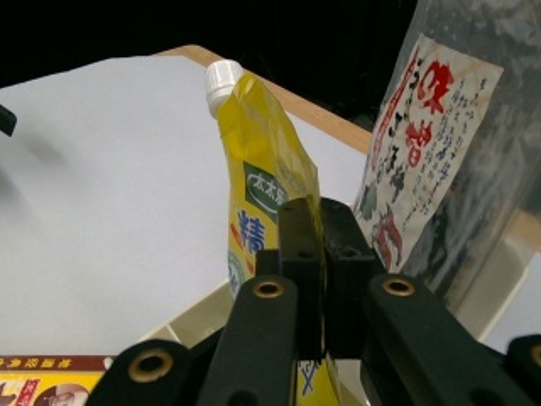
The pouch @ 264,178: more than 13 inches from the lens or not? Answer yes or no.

no

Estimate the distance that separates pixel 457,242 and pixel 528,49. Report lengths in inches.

2.9 inches

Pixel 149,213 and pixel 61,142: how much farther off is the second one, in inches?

3.4 inches

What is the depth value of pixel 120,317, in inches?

11.7 inches

